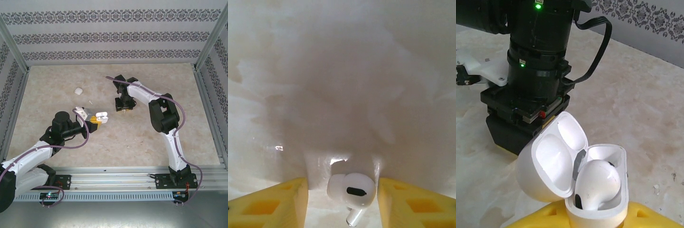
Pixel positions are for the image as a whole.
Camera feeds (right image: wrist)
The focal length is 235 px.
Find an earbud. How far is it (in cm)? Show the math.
Location: (598, 183)
Endpoints: (576, 182), (619, 188)
Size in the image = √((619 − 576)² + (188 − 182)²) = 43 px
Physical size ≈ 1.5 cm
Depth = focal length × physical size ÷ size in the image = 235 × 1.5 ÷ 43 = 8.2 cm
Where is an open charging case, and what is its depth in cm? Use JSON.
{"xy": [594, 225], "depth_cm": 7.1}
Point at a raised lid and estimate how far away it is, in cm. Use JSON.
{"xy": [548, 161], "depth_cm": 8.1}
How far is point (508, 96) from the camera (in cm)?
24.7
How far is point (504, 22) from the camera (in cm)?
21.5
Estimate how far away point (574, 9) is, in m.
0.212
